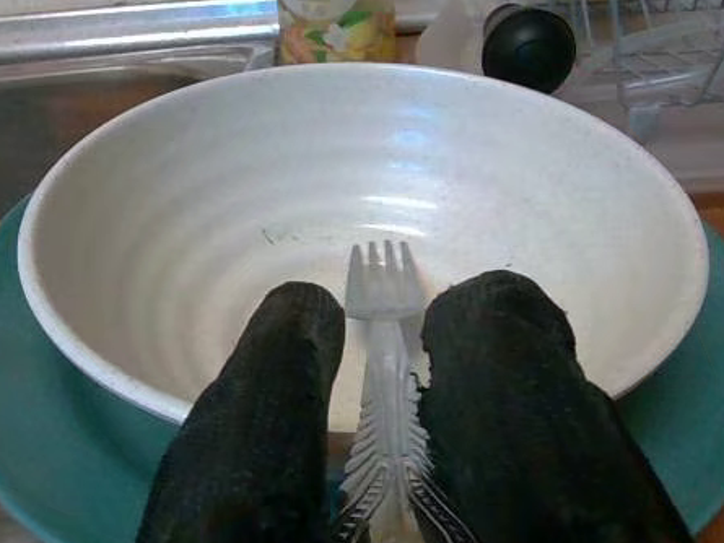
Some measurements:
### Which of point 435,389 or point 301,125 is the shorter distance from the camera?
For point 435,389 versus point 301,125, closer to the camera is point 435,389.

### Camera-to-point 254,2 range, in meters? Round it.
From the lens, point 254,2 is about 0.52m away.

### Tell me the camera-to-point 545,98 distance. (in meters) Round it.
Point 545,98 has a depth from the camera of 0.20m.

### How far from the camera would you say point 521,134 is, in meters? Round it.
From the viewpoint of this photo, point 521,134 is 0.21m away.

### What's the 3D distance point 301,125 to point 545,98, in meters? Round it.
Point 301,125 and point 545,98 sit about 0.08m from each other.

